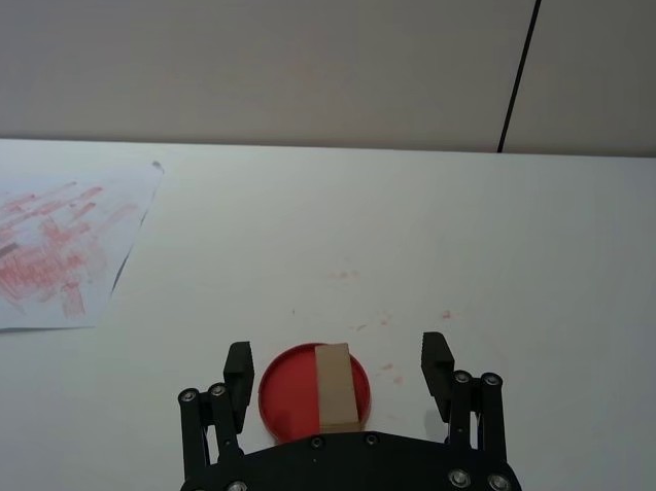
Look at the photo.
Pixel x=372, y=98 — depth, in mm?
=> That's 407 millimeters.
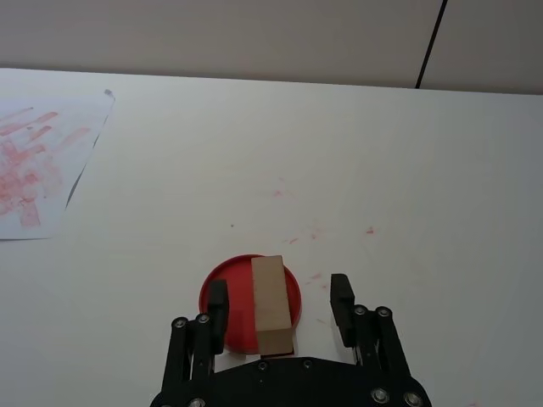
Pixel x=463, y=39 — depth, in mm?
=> That's 348 millimeters.
